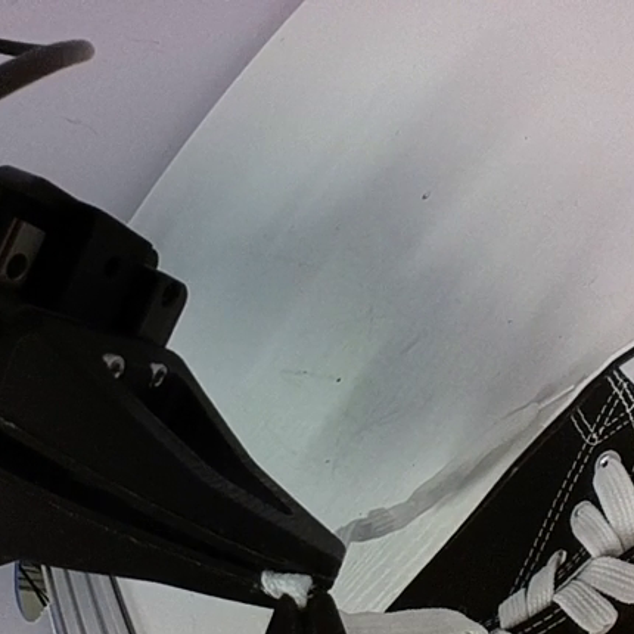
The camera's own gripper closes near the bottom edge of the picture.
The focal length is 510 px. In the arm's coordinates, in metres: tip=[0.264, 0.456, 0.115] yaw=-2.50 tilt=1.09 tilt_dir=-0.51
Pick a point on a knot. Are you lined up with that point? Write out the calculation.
Knot: at (280, 586)
Where the gripper would land if lowered straight down: (466, 597)
Offset right in the image ~ -0.001 m
Offset up in the image ~ 0.005 m
Image right, in the arm's axes = (cos(yaw), sin(yaw)) = (cos(-2.50), sin(-2.50)) = (-0.801, -0.598)
Image up, in the arm's axes = (-sin(yaw), cos(yaw)) = (0.598, -0.801)
Move = offset right * image right + offset up * image up = -0.001 * (-0.801, -0.598) + 0.005 * (0.598, -0.801) = (0.004, -0.003) m
Goal = tip + move = (0.264, 0.456) + (0.004, -0.003) = (0.268, 0.453) m
Length of the move = sqrt(0.004**2 + (-0.003)**2) = 0.005 m
Lined up (within 0.02 m)? 0.005 < 0.02, so yes
